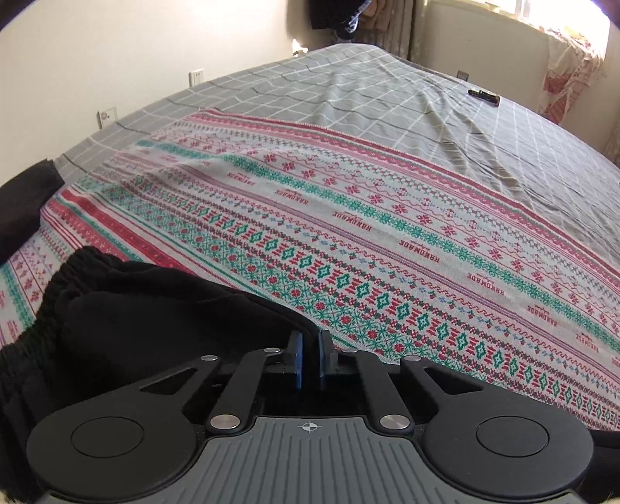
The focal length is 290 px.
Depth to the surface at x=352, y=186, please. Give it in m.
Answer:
0.315 metres.
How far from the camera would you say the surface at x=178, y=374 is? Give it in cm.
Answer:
7.6 centimetres.
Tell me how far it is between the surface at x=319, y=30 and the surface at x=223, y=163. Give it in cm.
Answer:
206.1 centimetres.
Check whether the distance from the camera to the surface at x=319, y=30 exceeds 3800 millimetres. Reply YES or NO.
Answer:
NO.
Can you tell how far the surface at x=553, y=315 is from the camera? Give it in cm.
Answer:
20.7 centimetres.
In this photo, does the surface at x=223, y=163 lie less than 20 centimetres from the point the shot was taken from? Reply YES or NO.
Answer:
NO.
